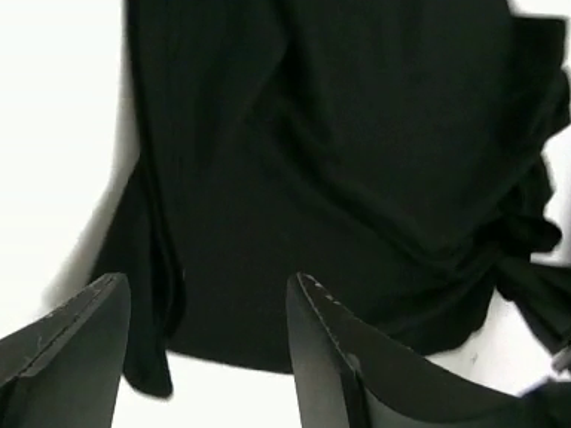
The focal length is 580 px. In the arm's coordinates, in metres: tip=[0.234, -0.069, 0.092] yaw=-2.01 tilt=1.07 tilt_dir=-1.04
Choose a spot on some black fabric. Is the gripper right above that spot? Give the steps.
Black fabric: pixel (348, 100)
Where the gripper would land: (36, 257)
Gap right in the picture ≈ 0.192 m
Gap up in the picture ≈ 0.073 m
Picture right, in the arm's axes = (cos(yaw), sin(yaw)) = (cos(-2.01), sin(-2.01)) = (-0.425, -0.905)
Picture up, in the arm's axes = (-sin(yaw), cos(yaw)) = (0.905, -0.425)
Move = gap right × picture right + gap up × picture up = 0.192 × (-0.425, -0.905) + 0.073 × (0.905, -0.425) = (-0.016, -0.205) m
Goal = tip + move = (0.234, -0.069) + (-0.016, -0.205) = (0.218, -0.274) m
Length of the move = √((-0.016)² + (-0.205)²) = 0.206 m
Lined up (within 0.02 m)? 0.206 ≥ 0.02, so no
